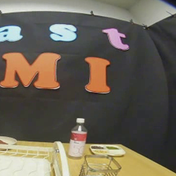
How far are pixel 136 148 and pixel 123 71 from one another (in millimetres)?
542

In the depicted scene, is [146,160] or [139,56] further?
[139,56]

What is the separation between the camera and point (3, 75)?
0.799 meters

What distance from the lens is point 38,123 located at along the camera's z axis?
0.799m

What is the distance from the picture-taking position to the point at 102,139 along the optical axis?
886 millimetres

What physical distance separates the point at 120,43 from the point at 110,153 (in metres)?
0.786

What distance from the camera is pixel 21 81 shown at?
2.683 ft

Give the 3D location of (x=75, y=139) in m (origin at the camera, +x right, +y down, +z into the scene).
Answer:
(-0.042, 0.214, 0.561)

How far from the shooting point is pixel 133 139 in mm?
942

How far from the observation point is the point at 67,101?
86.6 cm

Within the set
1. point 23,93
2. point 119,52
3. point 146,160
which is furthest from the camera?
point 119,52

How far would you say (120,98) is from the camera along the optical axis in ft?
3.159

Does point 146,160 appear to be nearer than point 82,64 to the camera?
Yes

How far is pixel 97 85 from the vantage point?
0.934m

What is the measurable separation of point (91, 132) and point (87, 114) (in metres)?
0.120

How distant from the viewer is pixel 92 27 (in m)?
1.016

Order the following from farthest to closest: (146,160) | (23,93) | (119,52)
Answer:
(119,52) → (23,93) → (146,160)

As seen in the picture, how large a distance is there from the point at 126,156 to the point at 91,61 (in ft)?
1.994

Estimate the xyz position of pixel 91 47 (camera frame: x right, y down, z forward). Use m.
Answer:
(0.044, -0.287, 0.977)

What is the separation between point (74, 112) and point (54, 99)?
136mm

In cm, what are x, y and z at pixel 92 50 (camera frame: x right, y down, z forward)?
(4.4, -26.4, 97.3)

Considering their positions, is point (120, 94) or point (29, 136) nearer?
point (29, 136)

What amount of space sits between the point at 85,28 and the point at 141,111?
2.205 ft
